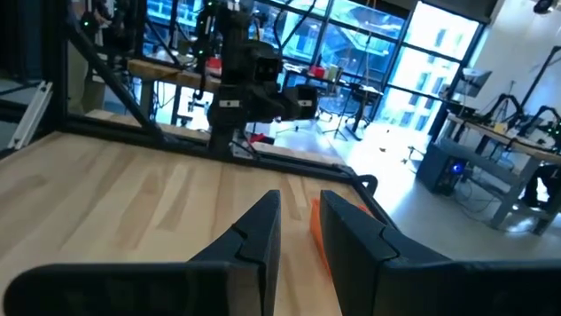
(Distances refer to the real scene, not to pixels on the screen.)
**Work out how far pixel x=359, y=97 is from pixel x=316, y=155.**
About 3.82m

**How far into the scene is pixel x=316, y=155, counting from the camera?**
About 0.90m

**For the log: distance between pixel x=419, y=31 and pixel x=20, y=38?**
About 4.69m

